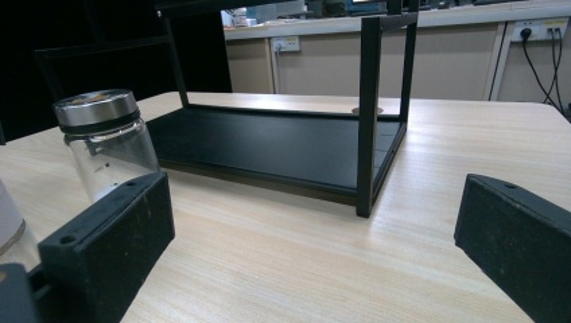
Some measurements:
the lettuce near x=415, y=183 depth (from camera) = Not in view
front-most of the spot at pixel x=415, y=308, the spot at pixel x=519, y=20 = The spot at pixel x=415, y=308
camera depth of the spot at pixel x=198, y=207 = 0.170 m
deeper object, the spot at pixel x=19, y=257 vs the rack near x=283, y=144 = The rack near x=283, y=144
